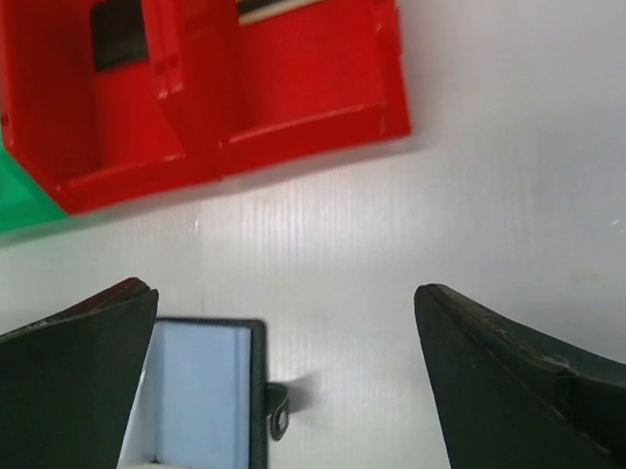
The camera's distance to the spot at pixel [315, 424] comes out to 29 cm.
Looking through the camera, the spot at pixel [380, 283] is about 29 cm away.
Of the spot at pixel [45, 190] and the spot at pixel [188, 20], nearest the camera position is the spot at pixel [188, 20].
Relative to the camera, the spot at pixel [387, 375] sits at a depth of 28 cm.
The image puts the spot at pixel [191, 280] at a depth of 32 cm.
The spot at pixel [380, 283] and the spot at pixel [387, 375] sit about 6 cm from each other.
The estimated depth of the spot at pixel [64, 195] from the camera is 30 cm.
